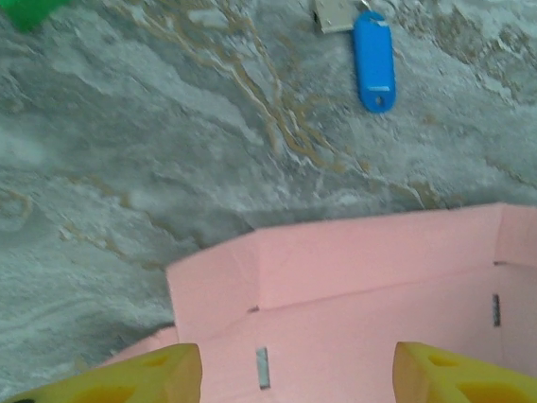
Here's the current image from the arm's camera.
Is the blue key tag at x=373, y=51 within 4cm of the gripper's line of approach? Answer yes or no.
no
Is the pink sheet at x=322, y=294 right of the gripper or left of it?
right
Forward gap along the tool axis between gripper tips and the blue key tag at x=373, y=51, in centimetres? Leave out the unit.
13.4
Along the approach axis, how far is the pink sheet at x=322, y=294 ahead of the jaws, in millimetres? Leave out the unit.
82
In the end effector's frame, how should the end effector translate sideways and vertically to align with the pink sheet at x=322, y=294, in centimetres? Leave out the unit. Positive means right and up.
[1.3, -3.8]
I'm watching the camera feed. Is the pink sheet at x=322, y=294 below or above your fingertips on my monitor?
above
